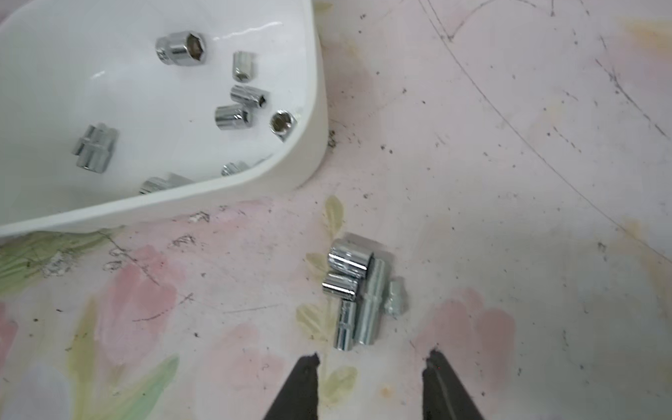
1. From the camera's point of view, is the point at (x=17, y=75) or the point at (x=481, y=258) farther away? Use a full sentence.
Given the point at (x=481, y=258) and the point at (x=17, y=75), the farther one from the lens is the point at (x=17, y=75).
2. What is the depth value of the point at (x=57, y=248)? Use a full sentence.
The range from the camera to the point at (x=57, y=248) is 28.3 centimetres.
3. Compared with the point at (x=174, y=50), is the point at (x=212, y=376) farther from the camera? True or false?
False
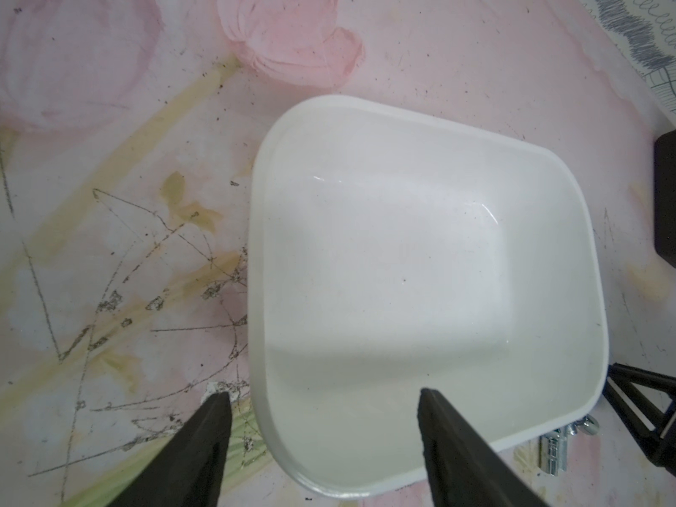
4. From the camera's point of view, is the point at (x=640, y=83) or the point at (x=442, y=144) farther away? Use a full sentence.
Given the point at (x=442, y=144) and the point at (x=640, y=83), the farther one from the lens is the point at (x=640, y=83).
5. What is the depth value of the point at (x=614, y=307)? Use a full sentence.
The range from the camera to the point at (x=614, y=307) is 33.5 centimetres.
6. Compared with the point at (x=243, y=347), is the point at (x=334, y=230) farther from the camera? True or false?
True
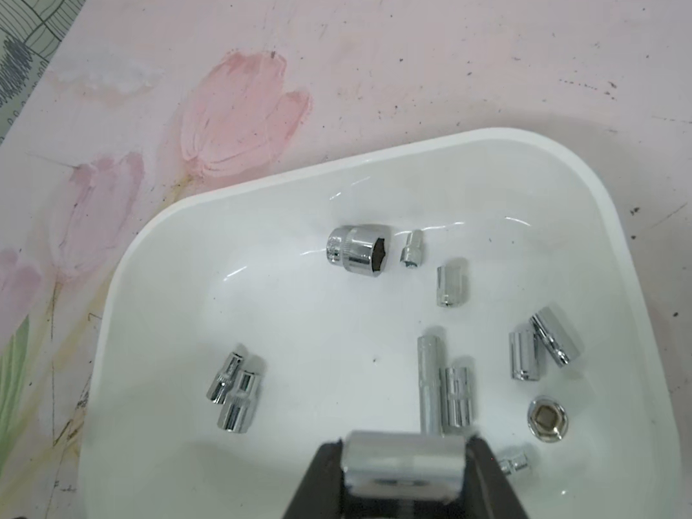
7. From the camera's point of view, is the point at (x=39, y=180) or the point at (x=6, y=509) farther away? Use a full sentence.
Given the point at (x=6, y=509) and the point at (x=39, y=180), the farther one from the lens is the point at (x=39, y=180).
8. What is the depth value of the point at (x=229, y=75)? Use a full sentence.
The range from the camera to the point at (x=229, y=75) is 35.0 centimetres.
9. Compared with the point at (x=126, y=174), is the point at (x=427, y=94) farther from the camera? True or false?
False
